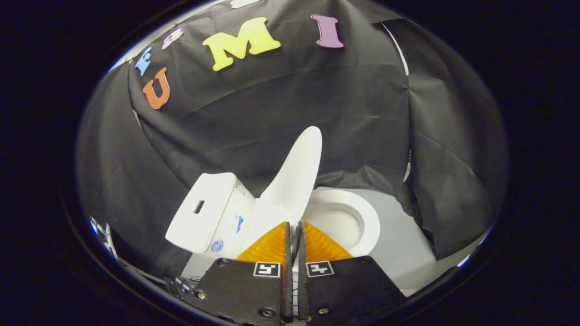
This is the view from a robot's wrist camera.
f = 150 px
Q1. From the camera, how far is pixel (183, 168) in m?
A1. 1.108

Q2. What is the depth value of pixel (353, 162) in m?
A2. 1.050

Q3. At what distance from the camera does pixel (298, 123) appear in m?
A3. 0.870

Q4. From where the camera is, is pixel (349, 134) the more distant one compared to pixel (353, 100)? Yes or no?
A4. yes

